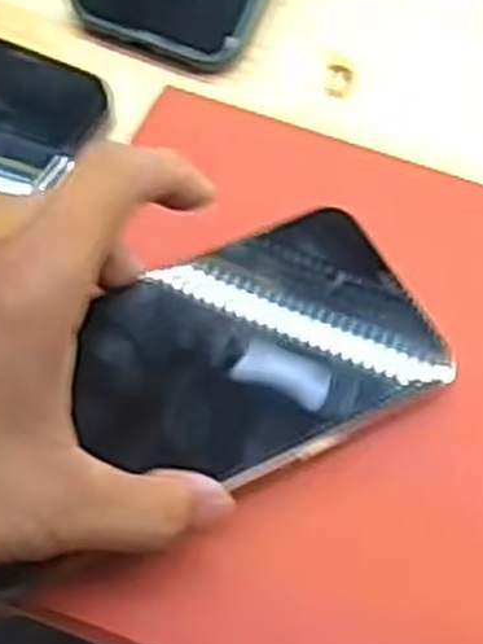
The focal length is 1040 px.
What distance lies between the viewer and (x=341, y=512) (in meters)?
0.312

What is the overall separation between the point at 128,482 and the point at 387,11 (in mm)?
249

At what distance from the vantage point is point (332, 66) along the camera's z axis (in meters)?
0.411

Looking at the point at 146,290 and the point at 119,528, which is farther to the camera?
the point at 146,290

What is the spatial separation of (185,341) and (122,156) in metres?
0.075

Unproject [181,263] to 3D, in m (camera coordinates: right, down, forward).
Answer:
(-0.019, -0.018, 0.333)

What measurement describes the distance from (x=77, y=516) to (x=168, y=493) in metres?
0.029

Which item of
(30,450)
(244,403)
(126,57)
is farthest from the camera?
(126,57)

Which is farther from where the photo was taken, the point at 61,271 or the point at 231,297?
the point at 231,297

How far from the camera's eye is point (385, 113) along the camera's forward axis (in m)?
0.398

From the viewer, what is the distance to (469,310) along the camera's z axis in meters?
0.340

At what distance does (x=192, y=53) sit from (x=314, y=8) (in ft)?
0.187

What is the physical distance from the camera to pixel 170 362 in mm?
319

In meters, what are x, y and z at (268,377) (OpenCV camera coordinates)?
(0.009, 0.017, 0.321)

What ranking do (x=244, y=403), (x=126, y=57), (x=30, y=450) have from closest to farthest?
(x=30, y=450)
(x=244, y=403)
(x=126, y=57)

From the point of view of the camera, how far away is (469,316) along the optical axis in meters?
0.339

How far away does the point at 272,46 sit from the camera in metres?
0.415

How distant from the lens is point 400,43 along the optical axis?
16.46 inches

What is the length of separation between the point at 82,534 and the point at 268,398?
0.085 meters

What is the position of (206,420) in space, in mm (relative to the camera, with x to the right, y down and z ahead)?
(-10, 30, 313)

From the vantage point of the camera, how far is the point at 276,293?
33.5 cm

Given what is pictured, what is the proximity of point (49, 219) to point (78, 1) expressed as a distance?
191 millimetres

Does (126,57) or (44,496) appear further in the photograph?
(126,57)
